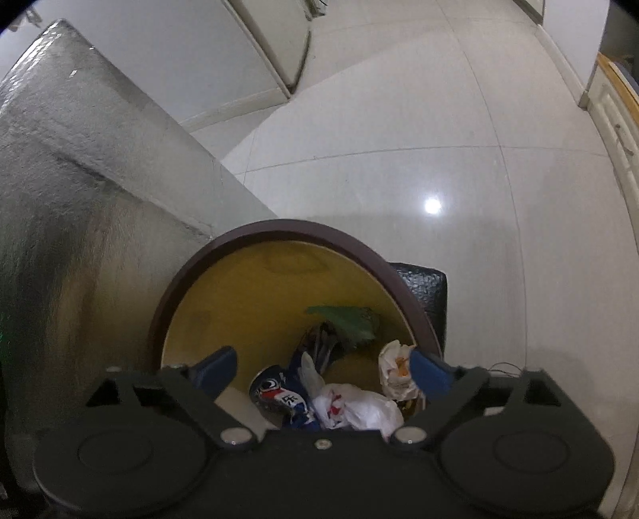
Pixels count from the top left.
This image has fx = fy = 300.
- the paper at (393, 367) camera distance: 289 mm
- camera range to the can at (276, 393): 307 mm
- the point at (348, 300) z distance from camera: 345 mm
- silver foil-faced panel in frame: yes
